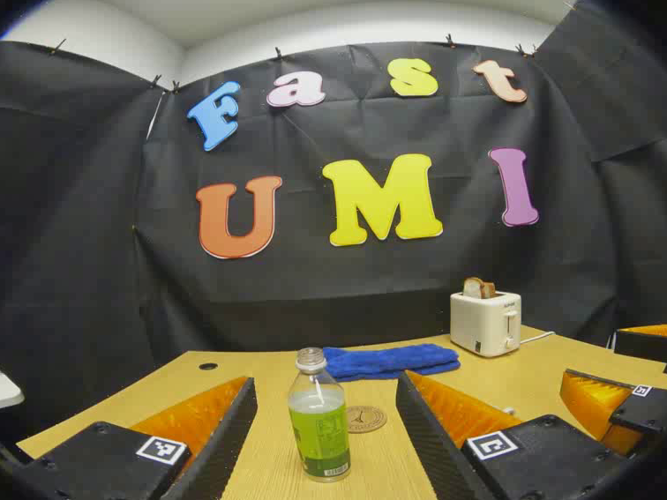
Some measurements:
- Could you estimate how far pixel (410,126) is from the camera? Round it.
- Approximately 78 cm.
- please estimate depth for pixel (400,462)
Round it.
- Approximately 24 cm.
- Estimate how far from the lens pixel (111,264) is. Round it.
- Approximately 67 cm.
- Where along the depth axis is pixel (499,263), counting from the camera? Round it.
- Approximately 74 cm.
- Let me know the depth of pixel (271,230). Round it.
- Approximately 76 cm.
